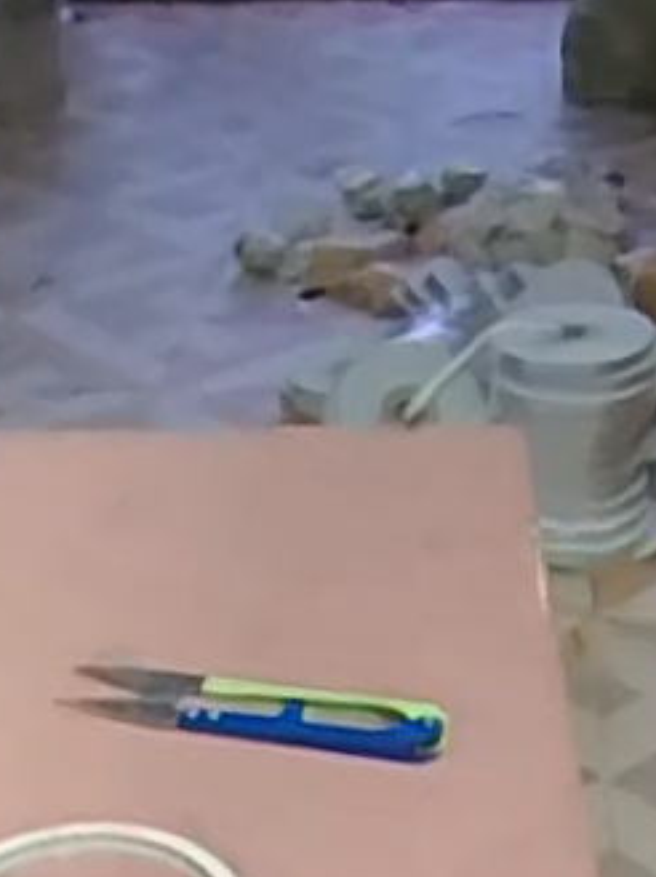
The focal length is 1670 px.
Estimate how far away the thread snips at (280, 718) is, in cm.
50.6
